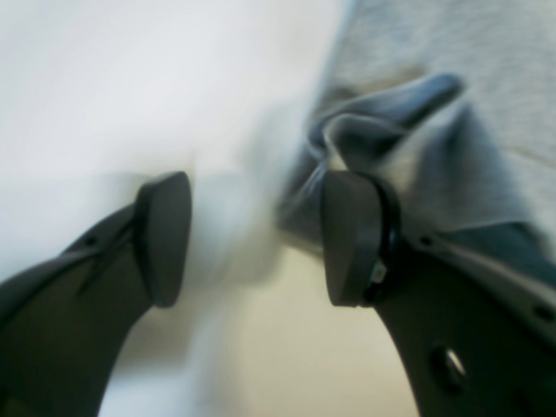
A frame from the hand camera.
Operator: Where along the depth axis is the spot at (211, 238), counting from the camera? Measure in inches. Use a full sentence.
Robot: Seen from the camera, the spot at (211, 238) lies at a depth of 4.9 inches.
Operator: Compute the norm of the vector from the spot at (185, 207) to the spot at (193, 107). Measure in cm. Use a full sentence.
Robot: The distance from the spot at (185, 207) to the spot at (193, 107) is 5.3 centimeters.
